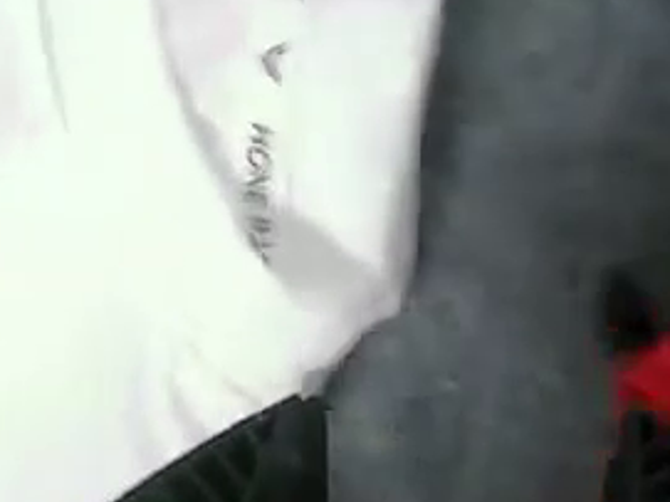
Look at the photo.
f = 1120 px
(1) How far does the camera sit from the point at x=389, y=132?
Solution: Roughly 18.5 cm.
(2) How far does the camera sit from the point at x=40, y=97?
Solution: Roughly 19.5 cm.
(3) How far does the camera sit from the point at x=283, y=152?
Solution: Roughly 18.6 cm.
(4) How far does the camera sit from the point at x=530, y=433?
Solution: Roughly 20.8 cm.
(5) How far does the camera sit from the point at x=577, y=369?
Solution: Roughly 20.7 cm.
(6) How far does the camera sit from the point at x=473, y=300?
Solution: Roughly 20.5 cm.
